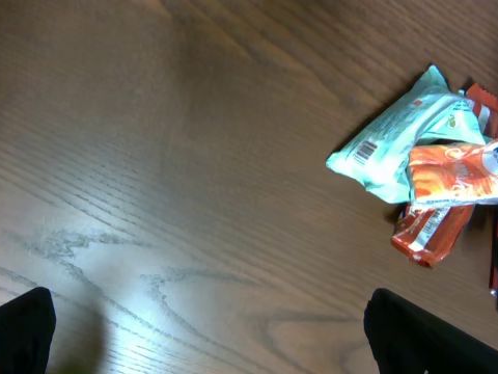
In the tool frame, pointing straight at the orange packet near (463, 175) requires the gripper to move down.
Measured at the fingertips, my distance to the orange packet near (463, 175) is 26.5cm.
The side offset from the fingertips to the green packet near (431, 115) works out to 17.5cm to the right.
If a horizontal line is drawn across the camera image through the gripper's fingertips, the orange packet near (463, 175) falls above it.
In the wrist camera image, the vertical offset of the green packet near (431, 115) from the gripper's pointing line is 0.7cm up.
